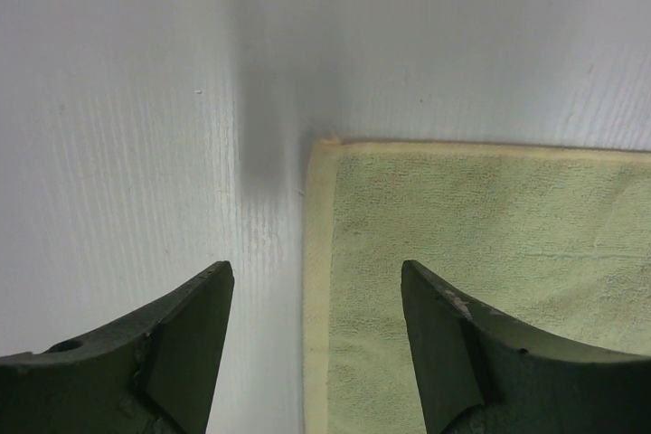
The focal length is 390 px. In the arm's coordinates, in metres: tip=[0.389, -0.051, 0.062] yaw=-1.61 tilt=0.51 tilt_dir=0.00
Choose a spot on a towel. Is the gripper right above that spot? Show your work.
Towel: at (552, 228)
Spot straight below the gripper: (318, 222)
Offset right in the image ≈ 0.117 m
Offset up in the image ≈ -0.004 m
Image right, in the arm's axes = (cos(yaw), sin(yaw)) = (cos(-1.61), sin(-1.61)) = (-0.039, -0.999)
Image up, in the arm's axes = (-sin(yaw), cos(yaw)) = (0.999, -0.039)
Move = offset right × image right + offset up × image up = 0.117 × (-0.039, -0.999) + (-0.004) × (0.999, -0.039) = (-0.009, -0.117) m
Goal = tip + move = (0.389, -0.051) + (-0.009, -0.117) = (0.380, -0.168) m
Distance to move = √((-0.009)² + (-0.117)²) = 0.117 m
Lined up (within 0.02 m)? 0.117 ≥ 0.02, so no
